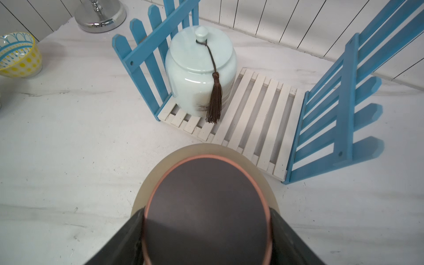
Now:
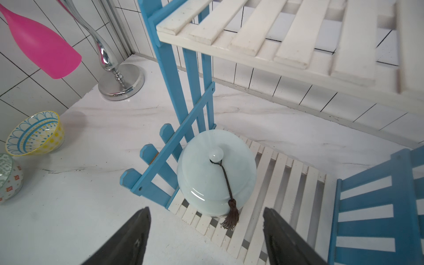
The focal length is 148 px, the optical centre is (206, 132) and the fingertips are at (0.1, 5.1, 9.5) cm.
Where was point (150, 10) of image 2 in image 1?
out of view
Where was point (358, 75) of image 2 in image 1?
out of view
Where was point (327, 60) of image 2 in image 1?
out of view
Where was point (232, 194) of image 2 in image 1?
[216, 67]
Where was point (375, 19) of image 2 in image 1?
out of view
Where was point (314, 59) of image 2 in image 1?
out of view
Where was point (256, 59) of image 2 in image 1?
out of view
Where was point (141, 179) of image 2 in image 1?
[131, 53]
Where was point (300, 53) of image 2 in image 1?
out of view
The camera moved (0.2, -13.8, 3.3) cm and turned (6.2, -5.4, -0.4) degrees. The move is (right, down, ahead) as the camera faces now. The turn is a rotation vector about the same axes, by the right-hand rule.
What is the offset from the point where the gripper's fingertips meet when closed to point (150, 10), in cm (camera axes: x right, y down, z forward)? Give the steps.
Match in image 1: out of view, so can't triangulate
Depth by eye ≈ 11.9 cm
Right of the camera ≈ -4.5 cm
Down from the camera ≈ -9.2 cm
Offset = (right, down, depth) - fingertips = (-4.5, -9.2, 11.9) - (0.1, 5.1, 9.5) = (-4.6, -14.3, 2.4) cm
Would the fingertips close on that exact spot? no
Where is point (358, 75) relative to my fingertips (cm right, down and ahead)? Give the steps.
Match in image 1: out of view, so can't triangulate
Depth by eye ≈ 7.9 cm
Right of the camera ≈ 8.1 cm
Down from the camera ≈ -2.8 cm
Offset = (right, down, depth) - fingertips = (8.1, -2.8, 7.9) - (0.1, 5.1, 9.5) = (8.0, -7.9, -1.6) cm
Would the fingertips close on that exact spot? no
